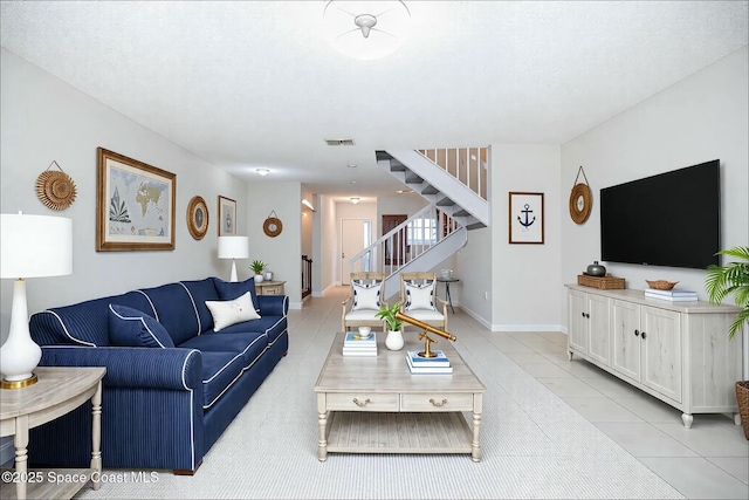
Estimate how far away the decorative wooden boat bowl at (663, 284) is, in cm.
315.4
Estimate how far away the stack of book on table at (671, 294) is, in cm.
292.6
